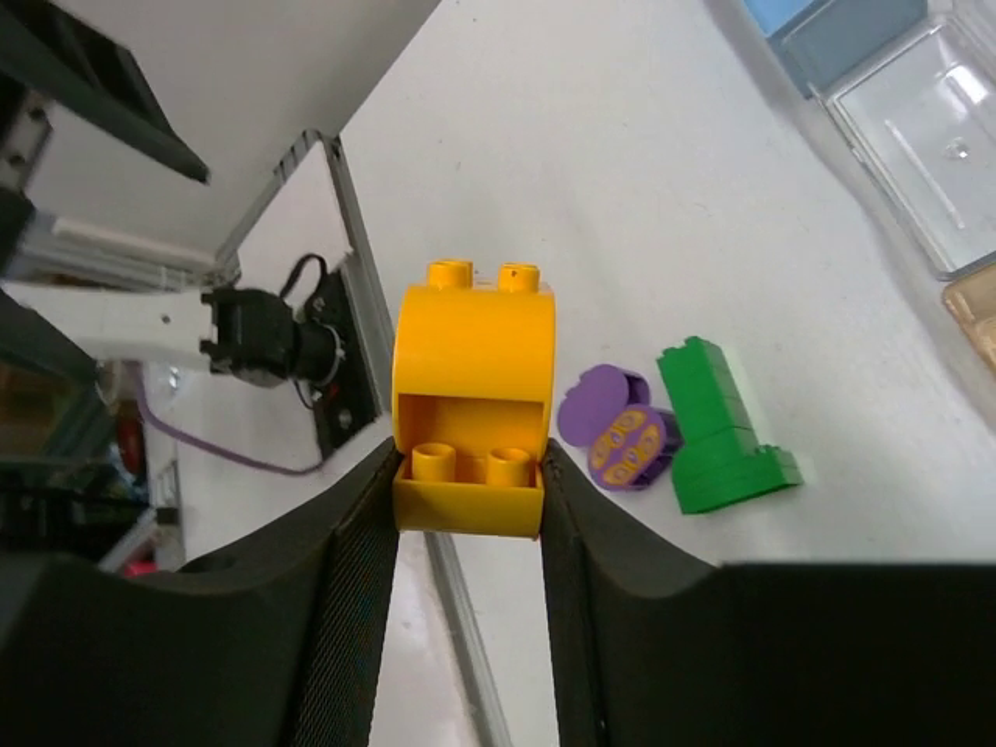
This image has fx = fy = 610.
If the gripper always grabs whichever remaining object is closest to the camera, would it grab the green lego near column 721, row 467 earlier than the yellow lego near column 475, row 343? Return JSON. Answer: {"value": "no"}
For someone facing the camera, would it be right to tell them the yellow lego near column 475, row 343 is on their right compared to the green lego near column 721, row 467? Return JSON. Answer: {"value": "yes"}
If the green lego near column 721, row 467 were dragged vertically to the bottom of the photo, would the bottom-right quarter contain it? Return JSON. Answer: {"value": "yes"}
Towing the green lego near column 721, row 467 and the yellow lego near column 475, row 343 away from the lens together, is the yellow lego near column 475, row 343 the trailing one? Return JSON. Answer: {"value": "yes"}
